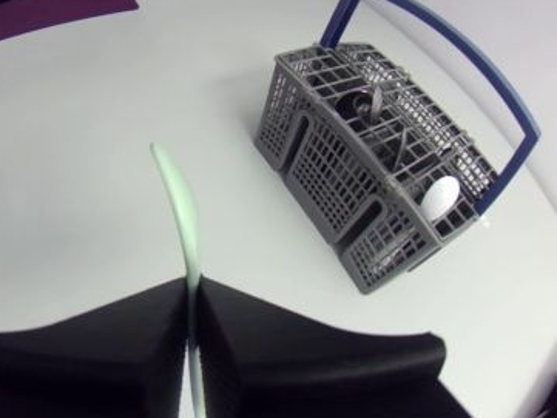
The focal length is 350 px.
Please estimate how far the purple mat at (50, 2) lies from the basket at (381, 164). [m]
0.649 m
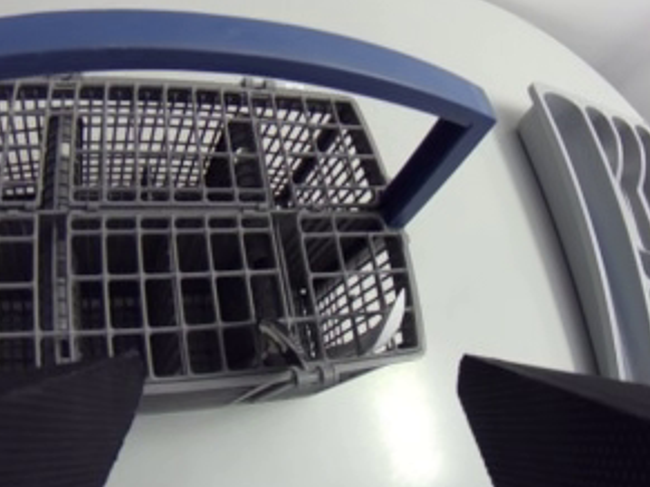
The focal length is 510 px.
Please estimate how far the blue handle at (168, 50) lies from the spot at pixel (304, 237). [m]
0.124 m
